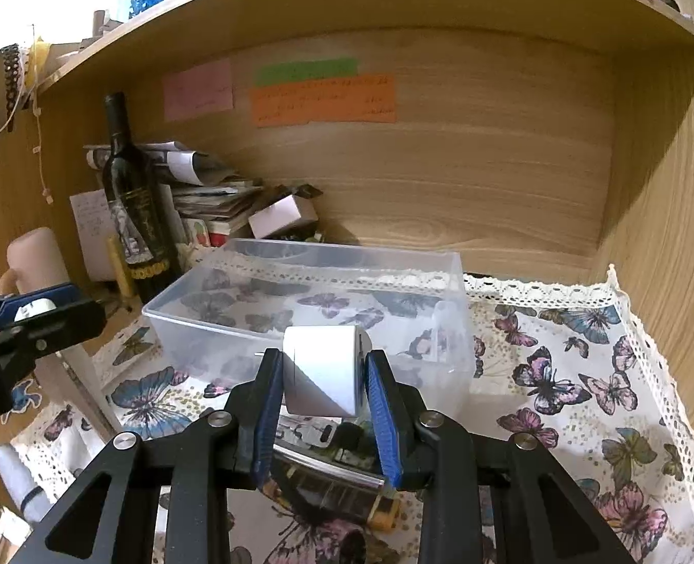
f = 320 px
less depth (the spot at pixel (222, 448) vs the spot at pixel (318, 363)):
spot at pixel (222, 448)
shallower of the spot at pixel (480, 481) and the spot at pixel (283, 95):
spot at pixel (480, 481)
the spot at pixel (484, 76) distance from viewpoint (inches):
12.1
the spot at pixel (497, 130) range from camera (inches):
13.3
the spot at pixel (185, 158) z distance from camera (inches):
12.9
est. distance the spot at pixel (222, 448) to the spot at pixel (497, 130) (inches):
16.6
